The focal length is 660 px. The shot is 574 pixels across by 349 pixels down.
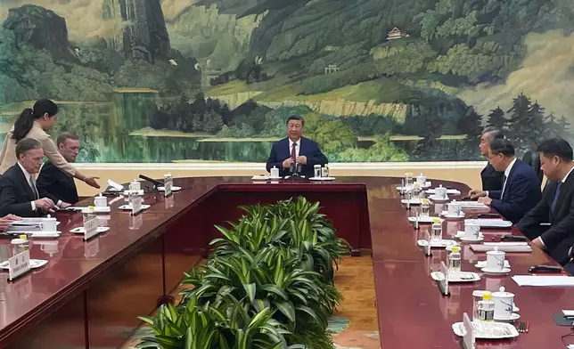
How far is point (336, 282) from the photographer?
5.40m

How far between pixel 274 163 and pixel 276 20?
244cm

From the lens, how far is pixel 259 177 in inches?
257

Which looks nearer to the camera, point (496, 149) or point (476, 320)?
point (476, 320)

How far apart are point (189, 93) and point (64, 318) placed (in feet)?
18.6

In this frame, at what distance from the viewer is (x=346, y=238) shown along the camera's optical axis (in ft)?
20.6

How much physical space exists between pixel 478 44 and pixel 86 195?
534cm

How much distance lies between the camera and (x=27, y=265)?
2.93m

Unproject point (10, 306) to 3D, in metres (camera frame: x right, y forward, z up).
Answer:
(-1.03, 2.45, -0.49)

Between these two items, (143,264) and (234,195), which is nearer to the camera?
(143,264)

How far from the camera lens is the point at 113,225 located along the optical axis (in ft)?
13.2

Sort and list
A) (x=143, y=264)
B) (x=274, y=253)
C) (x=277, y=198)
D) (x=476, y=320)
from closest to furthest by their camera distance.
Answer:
(x=476, y=320), (x=274, y=253), (x=143, y=264), (x=277, y=198)

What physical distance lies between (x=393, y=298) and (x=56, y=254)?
174 cm

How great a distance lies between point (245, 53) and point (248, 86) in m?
0.42

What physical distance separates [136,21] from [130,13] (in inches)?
5.0

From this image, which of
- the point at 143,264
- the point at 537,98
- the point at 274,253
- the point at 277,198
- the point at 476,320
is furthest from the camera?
the point at 537,98

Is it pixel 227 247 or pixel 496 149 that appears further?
pixel 496 149

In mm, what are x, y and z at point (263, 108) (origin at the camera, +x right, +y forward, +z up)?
(-303, 8414, 852)

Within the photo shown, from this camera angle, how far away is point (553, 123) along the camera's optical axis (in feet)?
26.3

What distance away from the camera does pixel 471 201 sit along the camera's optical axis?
195 inches

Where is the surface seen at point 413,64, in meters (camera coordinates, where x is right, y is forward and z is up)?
(1.56, 8.13, 1.36)

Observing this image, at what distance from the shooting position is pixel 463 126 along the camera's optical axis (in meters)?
8.16

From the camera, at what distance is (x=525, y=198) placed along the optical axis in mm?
4969
